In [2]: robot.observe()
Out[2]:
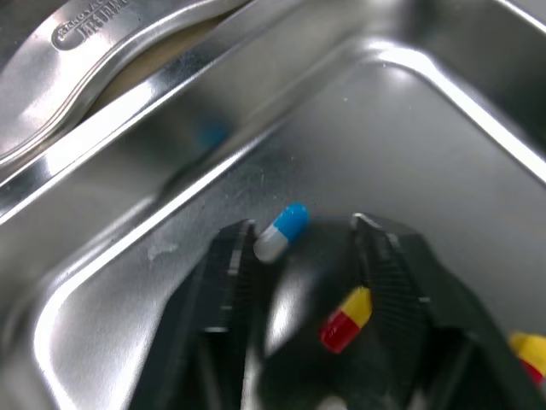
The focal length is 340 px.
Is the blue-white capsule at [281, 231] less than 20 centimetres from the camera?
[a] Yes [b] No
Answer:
[a] Yes
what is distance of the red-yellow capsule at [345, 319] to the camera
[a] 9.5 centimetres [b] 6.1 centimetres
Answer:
[a] 9.5 centimetres
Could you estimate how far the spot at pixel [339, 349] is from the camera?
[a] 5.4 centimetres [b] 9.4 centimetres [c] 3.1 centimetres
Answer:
[b] 9.4 centimetres
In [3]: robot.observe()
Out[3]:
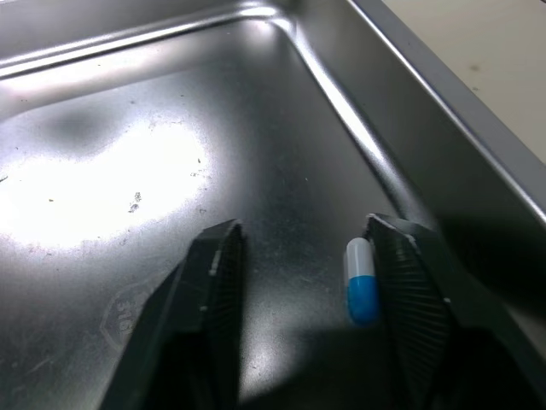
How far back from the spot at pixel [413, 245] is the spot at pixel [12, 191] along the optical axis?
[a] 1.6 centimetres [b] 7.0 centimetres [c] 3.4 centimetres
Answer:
[c] 3.4 centimetres
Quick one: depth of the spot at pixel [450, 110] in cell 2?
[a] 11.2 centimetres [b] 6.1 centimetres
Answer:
[a] 11.2 centimetres
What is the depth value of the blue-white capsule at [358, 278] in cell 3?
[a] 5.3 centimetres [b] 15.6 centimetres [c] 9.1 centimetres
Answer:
[c] 9.1 centimetres
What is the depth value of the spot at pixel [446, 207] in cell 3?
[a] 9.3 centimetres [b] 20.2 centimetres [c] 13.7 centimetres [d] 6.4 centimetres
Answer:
[a] 9.3 centimetres
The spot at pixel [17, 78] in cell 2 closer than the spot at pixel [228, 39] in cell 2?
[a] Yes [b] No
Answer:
[b] No
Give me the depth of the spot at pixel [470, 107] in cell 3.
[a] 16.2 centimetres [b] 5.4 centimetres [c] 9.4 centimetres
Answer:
[c] 9.4 centimetres
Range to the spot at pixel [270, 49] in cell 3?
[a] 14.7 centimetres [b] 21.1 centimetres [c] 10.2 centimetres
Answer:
[a] 14.7 centimetres
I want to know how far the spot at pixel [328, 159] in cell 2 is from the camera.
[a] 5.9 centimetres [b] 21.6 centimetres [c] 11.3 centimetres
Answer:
[c] 11.3 centimetres
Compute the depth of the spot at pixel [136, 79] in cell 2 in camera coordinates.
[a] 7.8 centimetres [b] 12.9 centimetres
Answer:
[b] 12.9 centimetres
